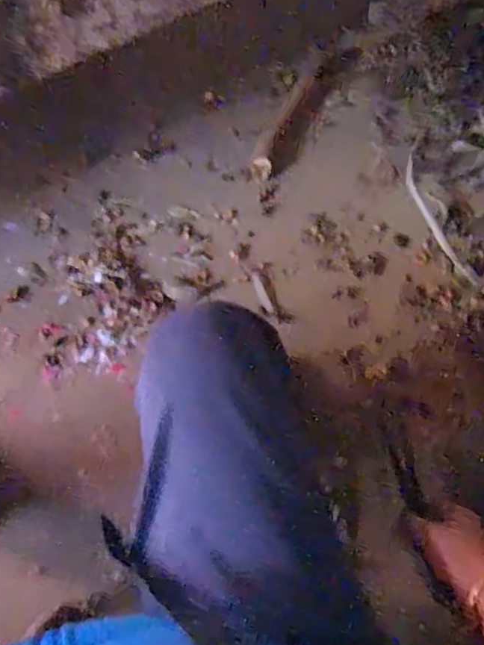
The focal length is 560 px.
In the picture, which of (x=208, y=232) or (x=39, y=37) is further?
(x=208, y=232)

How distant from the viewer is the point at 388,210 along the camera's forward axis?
942mm

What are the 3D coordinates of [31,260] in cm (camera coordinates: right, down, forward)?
(-34.2, -10.0, 91.5)

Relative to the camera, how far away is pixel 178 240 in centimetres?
93.4

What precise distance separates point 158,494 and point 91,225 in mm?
603

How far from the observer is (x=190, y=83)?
0.885 meters

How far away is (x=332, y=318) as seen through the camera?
3.003ft

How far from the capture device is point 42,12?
0.692 m

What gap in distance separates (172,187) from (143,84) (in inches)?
6.54

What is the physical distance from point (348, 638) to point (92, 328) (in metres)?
0.622

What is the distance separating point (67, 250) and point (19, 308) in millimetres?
121

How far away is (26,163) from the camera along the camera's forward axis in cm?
87.4

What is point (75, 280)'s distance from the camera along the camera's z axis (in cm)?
91.2

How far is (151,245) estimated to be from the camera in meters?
0.931

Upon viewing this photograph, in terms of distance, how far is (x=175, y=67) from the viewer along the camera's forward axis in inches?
33.71

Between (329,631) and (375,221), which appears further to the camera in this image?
(375,221)

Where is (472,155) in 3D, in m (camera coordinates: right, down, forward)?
(0.378, -0.274, 0.905)

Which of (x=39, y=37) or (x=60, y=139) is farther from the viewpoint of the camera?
(x=60, y=139)

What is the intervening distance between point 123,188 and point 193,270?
183mm

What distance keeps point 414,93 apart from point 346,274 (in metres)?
0.324

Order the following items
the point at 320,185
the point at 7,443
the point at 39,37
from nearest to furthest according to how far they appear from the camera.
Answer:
the point at 39,37
the point at 7,443
the point at 320,185

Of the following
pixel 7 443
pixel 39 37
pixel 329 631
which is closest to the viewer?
pixel 329 631

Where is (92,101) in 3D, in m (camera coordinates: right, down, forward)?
(-0.224, -0.333, 0.842)
